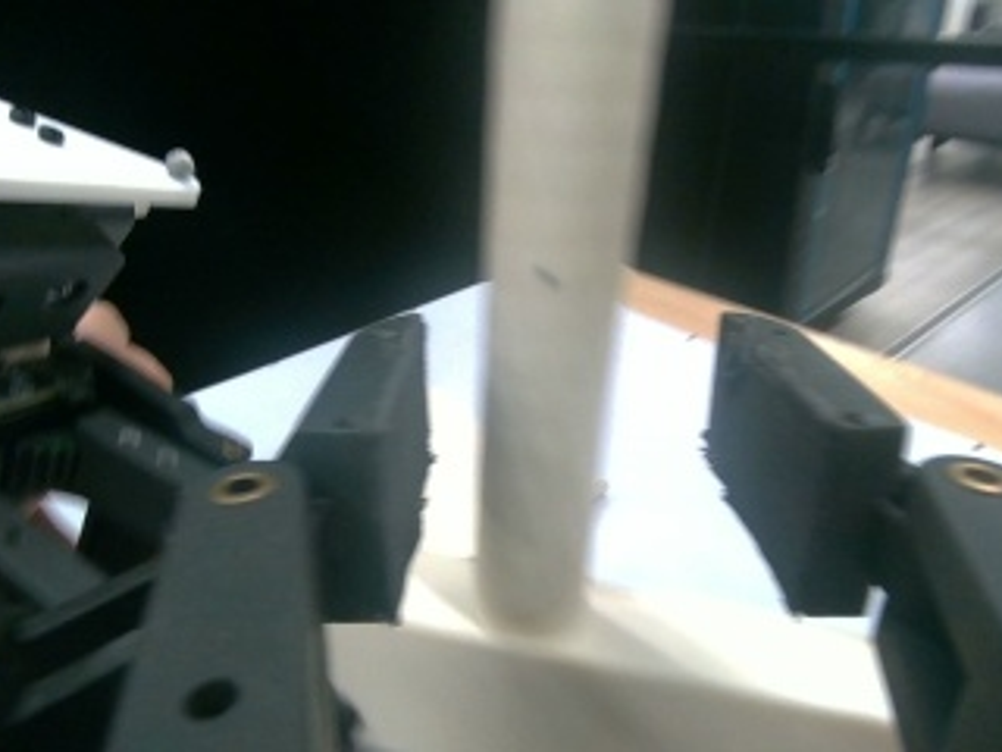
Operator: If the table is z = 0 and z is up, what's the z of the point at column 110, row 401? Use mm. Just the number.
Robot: 146
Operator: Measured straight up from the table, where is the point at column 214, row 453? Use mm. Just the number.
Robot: 139
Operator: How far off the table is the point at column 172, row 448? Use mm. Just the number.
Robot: 140
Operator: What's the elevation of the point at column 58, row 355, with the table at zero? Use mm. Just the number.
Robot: 159
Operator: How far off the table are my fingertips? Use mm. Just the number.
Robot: 173
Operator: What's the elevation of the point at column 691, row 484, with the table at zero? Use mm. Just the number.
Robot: 0
